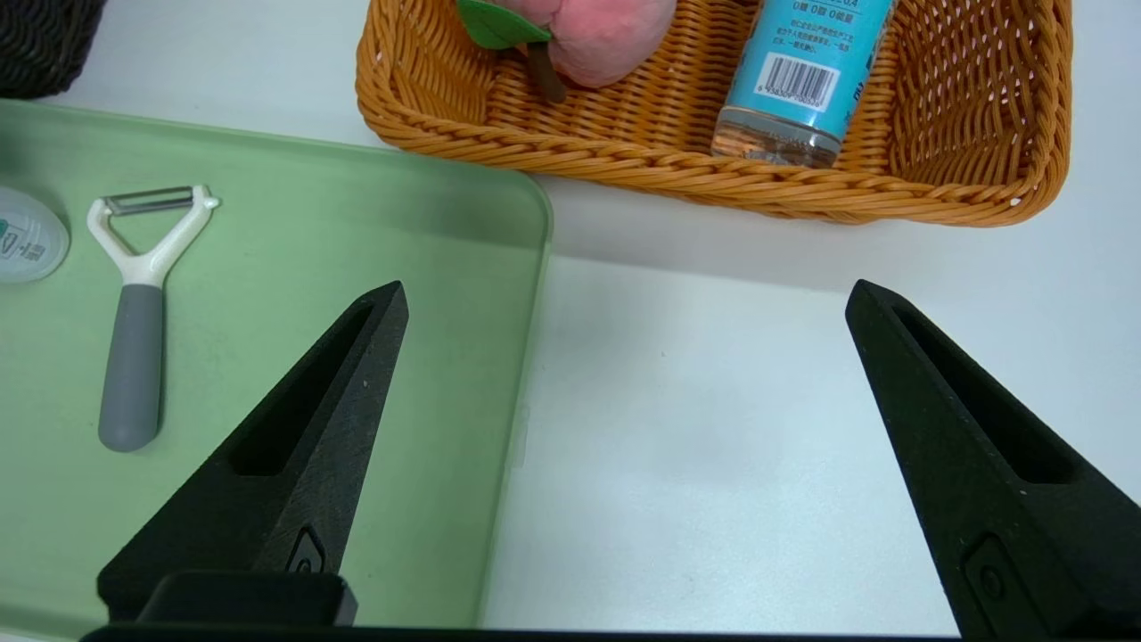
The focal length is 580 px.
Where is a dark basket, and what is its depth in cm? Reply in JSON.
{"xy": [49, 54], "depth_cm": 32.6}
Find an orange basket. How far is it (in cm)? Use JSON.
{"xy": [956, 144], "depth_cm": 27.0}
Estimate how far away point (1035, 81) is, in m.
0.241
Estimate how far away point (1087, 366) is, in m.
0.296
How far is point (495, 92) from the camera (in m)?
0.331
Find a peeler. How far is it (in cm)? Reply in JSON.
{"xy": [132, 382], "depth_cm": 28.7}
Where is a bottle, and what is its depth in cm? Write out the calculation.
Pixel: (814, 41)
Opposite edges: (742, 55), (859, 98)
Span in the image = sqrt((859 - 742)**2 + (98 - 55)**2) = 125 px
Physical span ~ 5.5 cm
Depth = focal length * physical span / span in the image = 580 * 5.5 / 125 = 25.5 cm
